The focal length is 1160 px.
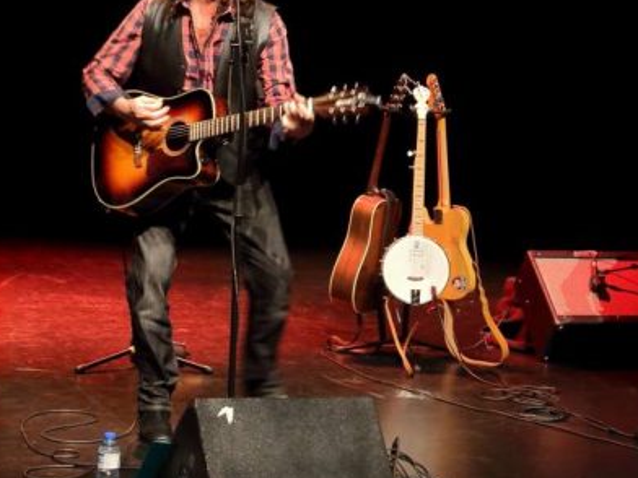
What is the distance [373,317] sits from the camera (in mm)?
7215

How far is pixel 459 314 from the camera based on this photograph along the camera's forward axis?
7680 mm

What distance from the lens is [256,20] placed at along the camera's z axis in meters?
4.33

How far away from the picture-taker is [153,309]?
173 inches

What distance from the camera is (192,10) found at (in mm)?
4493

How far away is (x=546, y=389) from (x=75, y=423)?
229cm

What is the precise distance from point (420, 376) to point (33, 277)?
10.9 feet

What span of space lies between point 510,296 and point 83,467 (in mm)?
3268

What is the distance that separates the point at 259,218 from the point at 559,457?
1522 millimetres

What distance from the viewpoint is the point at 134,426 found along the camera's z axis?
482cm

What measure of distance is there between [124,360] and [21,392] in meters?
0.77

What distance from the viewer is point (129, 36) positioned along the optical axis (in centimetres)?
444

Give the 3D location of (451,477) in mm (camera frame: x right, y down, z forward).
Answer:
(477, 865, 4426)

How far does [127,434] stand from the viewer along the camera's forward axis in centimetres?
470

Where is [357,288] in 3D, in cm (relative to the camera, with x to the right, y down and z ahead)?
(19, 25, 597)

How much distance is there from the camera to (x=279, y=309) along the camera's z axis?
440cm

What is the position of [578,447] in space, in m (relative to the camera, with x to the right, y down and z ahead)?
(1.04, 0.83, 4.91)
